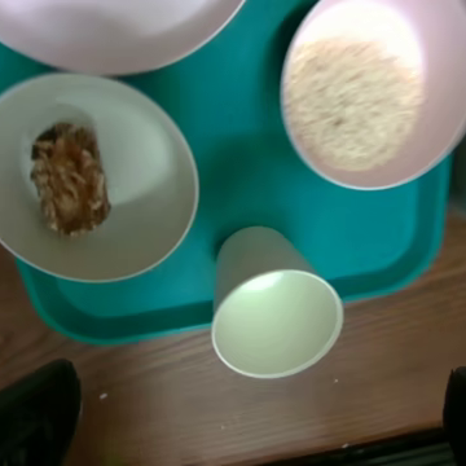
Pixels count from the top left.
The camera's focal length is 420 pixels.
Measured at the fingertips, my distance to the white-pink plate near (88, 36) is 22.2 centimeters.
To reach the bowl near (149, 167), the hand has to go left.
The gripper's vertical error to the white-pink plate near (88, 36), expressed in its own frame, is 6.9 centimeters up.
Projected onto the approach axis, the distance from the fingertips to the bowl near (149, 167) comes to 18.5 centimeters.
